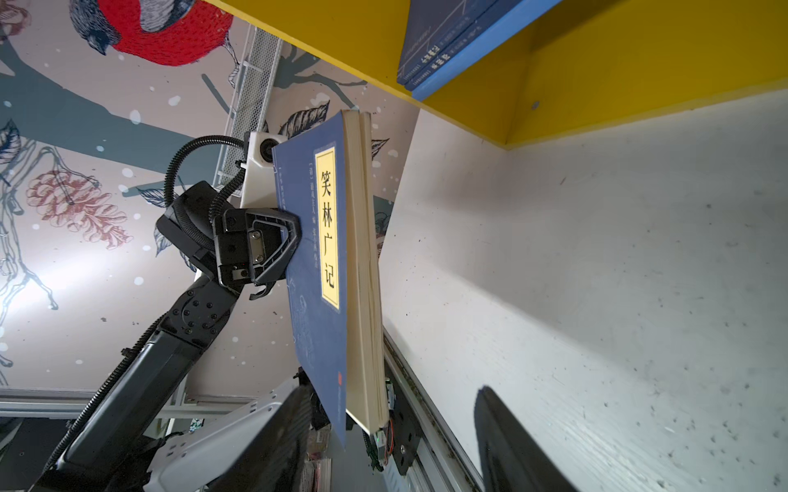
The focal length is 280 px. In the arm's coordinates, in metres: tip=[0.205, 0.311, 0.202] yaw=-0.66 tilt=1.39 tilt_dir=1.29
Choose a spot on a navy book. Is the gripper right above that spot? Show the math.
Navy book: pixel (310, 158)
Where the gripper would land: (683, 430)
Offset right in the picture ≈ -0.026 m
Offset up in the picture ≈ 0.136 m
Picture right, in the arm's axes = (cos(yaw), sin(yaw)) = (cos(-0.66), sin(-0.66)) = (0.790, -0.613)
Picture up, in the arm's axes = (-sin(yaw), cos(yaw)) = (0.613, 0.790)
Move = offset right × picture right + offset up × picture up = -0.026 × (0.790, -0.613) + 0.136 × (0.613, 0.790) = (0.063, 0.123) m
Target = tip + move = (0.205, 0.311) + (0.063, 0.123) = (0.268, 0.434) m
Length of the move = √(0.063² + 0.123²) = 0.138 m
Lined up (within 0.02 m)? 0.138 ≥ 0.02, so no
